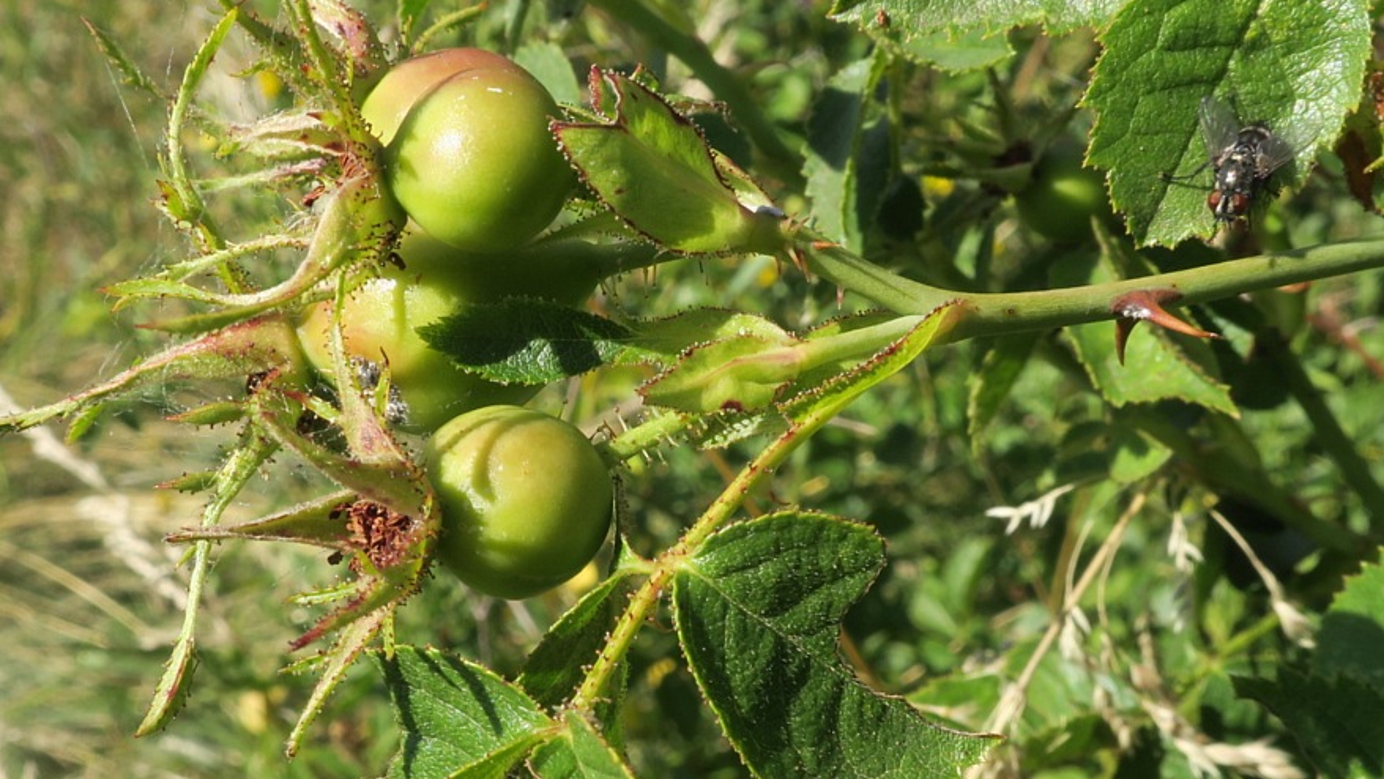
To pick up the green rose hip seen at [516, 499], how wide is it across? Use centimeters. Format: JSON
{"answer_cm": 1.3}
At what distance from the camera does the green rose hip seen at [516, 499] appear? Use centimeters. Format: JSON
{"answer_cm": 13.0}
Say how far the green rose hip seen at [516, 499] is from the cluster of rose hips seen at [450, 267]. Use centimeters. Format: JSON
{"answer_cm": 1.9}
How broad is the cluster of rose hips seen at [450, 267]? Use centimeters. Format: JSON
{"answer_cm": 2.0}
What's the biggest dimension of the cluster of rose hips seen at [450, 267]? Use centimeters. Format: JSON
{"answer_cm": 3.9}
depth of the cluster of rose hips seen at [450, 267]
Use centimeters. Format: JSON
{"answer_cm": 13.5}
